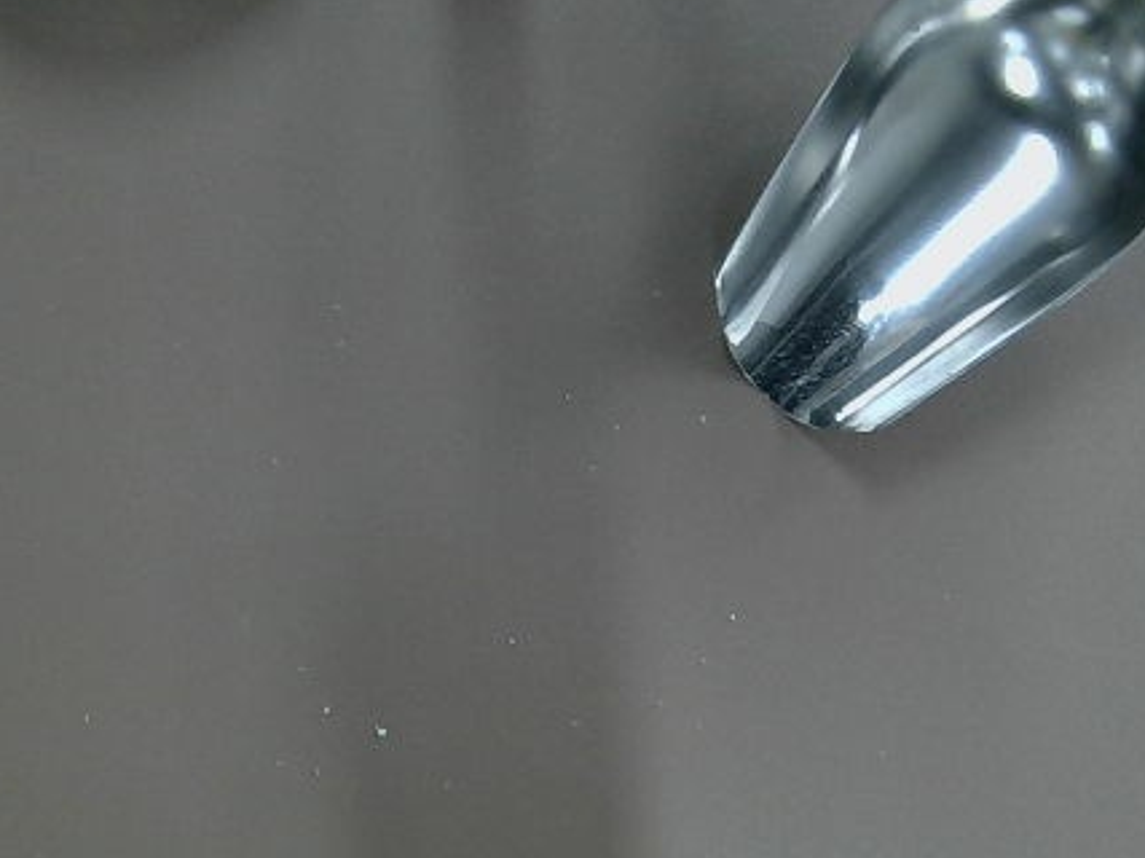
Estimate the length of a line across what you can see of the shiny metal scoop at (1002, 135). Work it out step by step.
Real size ≈ 9.5 cm
Opposite edges: (868, 37), (1139, 234)
Size in the image = √((1139 − 868)² + (234 − 37)²) = 335 px
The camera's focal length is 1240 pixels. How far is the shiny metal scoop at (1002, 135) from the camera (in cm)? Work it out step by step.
Depth = focal length × real size ÷ size in the image = 1240 × 9.5 ÷ 335 = 35.2 cm
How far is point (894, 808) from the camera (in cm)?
37.8
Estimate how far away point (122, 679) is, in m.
0.410
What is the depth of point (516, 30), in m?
0.406
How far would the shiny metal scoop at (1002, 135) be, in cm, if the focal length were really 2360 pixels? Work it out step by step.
Depth = focal length × real size ÷ size in the image = 2360 × 9.5 ÷ 335 = 66.9 cm
